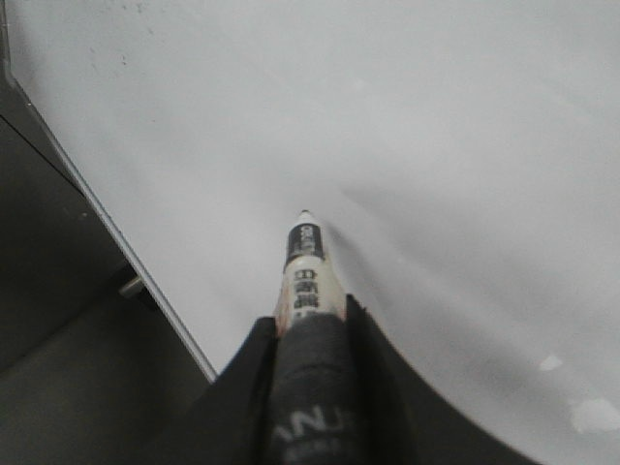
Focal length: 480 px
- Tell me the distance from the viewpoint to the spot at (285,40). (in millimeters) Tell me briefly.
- The distance between the lens and the spot at (285,40) is 231 millimeters.
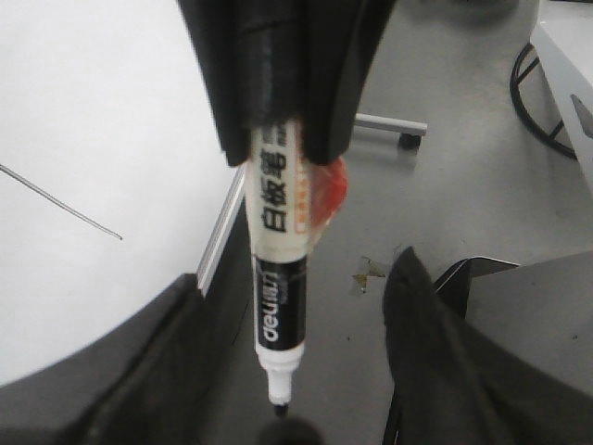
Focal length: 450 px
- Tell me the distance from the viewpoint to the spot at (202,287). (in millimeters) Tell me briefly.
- The distance between the lens and the spot at (202,287) is 406 millimeters.
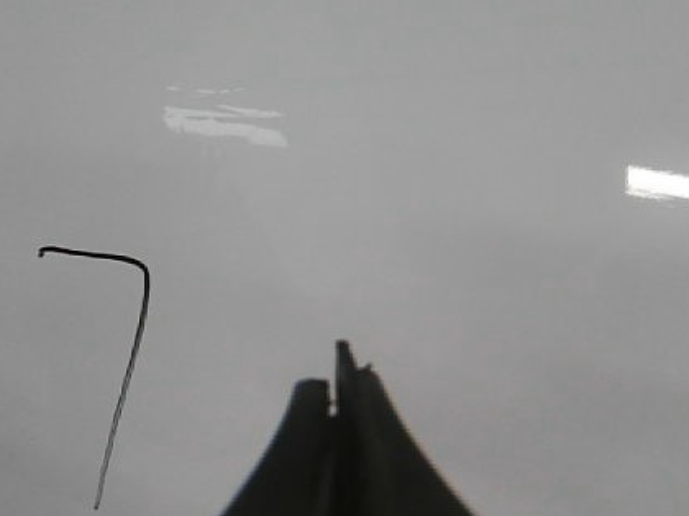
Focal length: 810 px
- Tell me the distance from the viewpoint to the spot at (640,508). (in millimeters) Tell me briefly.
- The distance between the lens and the spot at (640,508) is 335 millimeters.
